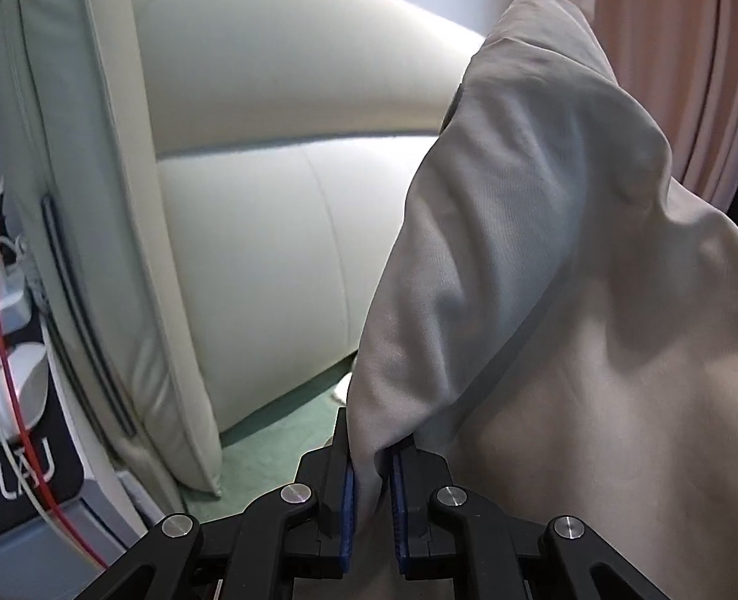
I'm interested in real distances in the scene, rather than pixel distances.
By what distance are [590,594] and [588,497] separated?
10.6 centimetres

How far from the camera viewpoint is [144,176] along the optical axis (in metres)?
0.280

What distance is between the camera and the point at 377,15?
0.498 m

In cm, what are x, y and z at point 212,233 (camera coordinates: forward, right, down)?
(41.0, -18.0, -7.8)

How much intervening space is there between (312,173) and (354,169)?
8.3 cm

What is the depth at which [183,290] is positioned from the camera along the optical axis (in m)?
0.397

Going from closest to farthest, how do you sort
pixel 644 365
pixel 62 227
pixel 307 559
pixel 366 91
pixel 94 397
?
pixel 307 559 → pixel 644 365 → pixel 62 227 → pixel 94 397 → pixel 366 91

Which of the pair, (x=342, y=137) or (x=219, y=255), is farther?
(x=342, y=137)

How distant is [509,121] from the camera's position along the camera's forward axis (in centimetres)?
11.2

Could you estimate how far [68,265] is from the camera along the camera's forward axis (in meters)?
0.267

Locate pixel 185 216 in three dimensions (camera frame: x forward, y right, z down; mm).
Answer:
(381, -201, -94)

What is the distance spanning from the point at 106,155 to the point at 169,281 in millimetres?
135

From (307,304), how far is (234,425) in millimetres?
209

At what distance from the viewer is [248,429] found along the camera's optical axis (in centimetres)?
52.4

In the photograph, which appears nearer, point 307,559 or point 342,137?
point 307,559

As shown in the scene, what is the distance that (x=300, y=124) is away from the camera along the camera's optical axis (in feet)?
1.572

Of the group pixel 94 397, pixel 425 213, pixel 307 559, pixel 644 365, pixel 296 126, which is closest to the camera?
pixel 307 559

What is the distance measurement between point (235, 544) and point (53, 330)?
349mm

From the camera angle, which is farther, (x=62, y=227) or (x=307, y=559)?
(x=62, y=227)

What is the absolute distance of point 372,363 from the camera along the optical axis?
0.098 metres

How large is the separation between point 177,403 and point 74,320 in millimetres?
142

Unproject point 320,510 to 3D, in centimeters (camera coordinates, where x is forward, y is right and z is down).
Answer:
(7.3, -1.0, 4.5)

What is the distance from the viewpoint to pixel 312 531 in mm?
68
